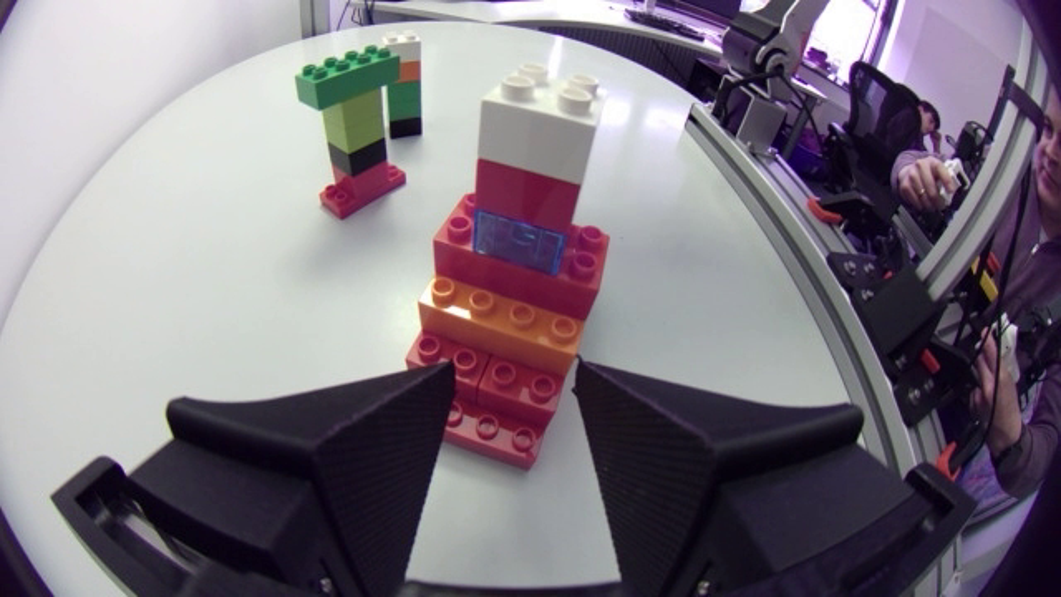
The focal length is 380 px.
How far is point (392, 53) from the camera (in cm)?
20.9
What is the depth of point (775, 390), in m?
0.189
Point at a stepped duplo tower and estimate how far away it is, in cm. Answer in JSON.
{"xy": [516, 249], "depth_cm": 12.7}
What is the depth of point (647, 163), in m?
0.350
